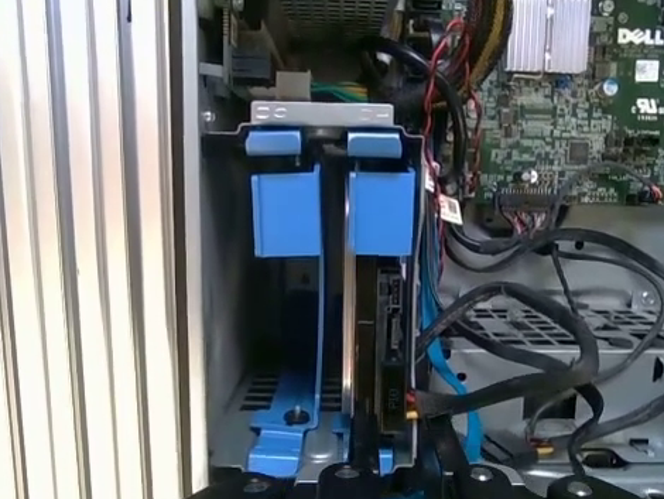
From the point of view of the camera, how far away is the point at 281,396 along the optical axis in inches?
9.38

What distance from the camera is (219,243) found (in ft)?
0.635

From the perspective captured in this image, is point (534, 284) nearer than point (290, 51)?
No

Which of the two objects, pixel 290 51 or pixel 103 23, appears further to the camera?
pixel 103 23

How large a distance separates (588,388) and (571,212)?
0.401ft

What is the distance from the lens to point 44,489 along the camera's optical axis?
1.139 feet

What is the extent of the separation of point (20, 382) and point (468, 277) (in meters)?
0.277

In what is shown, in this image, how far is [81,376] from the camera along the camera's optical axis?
1.125ft

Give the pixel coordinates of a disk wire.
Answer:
(536, 359)

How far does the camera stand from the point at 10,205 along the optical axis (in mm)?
332

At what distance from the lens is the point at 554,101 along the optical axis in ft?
0.995

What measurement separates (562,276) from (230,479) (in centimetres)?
24.5

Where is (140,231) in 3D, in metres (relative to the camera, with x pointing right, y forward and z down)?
(-0.113, 0.335, -0.011)

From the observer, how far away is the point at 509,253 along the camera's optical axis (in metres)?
0.321

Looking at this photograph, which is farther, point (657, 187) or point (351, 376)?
point (657, 187)

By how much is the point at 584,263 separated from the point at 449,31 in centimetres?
16.0

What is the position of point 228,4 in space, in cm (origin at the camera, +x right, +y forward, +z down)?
(-3.4, 18.7, -8.0)

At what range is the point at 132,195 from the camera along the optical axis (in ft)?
1.093
